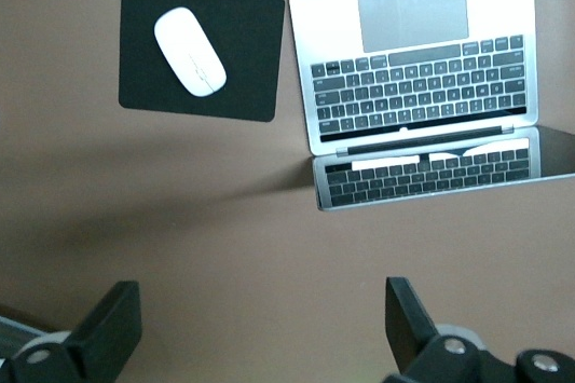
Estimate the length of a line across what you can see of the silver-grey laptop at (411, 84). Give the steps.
Real size ≈ 30.0 cm
Opposite edges: (303, 100), (535, 67)
Apparent size = sqrt((535 - 303)^2 + (100 - 67)^2) = 234 px
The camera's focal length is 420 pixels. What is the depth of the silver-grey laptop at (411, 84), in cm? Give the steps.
Depth = focal length * real size / apparent size = 420 * 30.0 / 234 = 53.8 cm
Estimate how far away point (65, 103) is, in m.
0.55
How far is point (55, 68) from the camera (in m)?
0.54
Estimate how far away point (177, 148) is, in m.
0.56
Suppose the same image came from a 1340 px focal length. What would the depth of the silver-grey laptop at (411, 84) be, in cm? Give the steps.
Depth = focal length * real size / apparent size = 1340 * 30.0 / 234 = 171.8 cm
